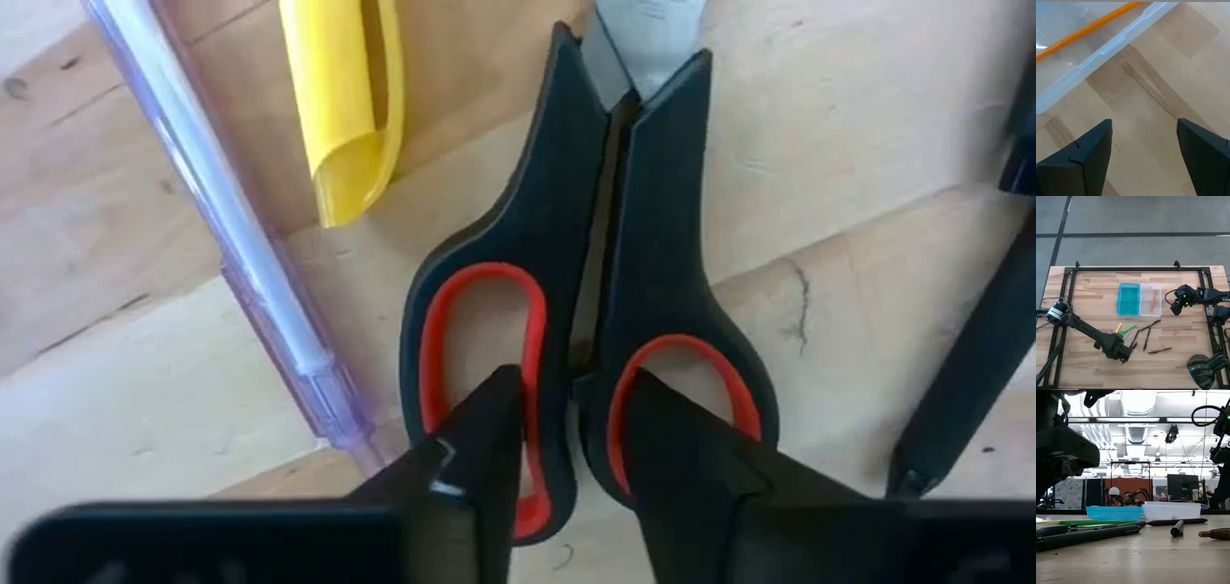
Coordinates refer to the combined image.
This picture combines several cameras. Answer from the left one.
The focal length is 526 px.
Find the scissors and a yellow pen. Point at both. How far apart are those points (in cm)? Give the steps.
Scissors: pixel (623, 211), depth ~ 7.7 cm
Yellow pen: pixel (350, 98), depth ~ 7.0 cm
Offset across the image ~ 4.1 cm
Depth offset = 7.7 - 7.0 = 0.7 cm
Straight-line distance = sqrt(offset across the image**2 + depth offset**2) = sqrt(4.1**2 + 0.7**2) = 4.2 cm
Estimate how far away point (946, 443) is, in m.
0.093
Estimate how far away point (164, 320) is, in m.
0.091
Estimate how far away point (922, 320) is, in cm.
8.9
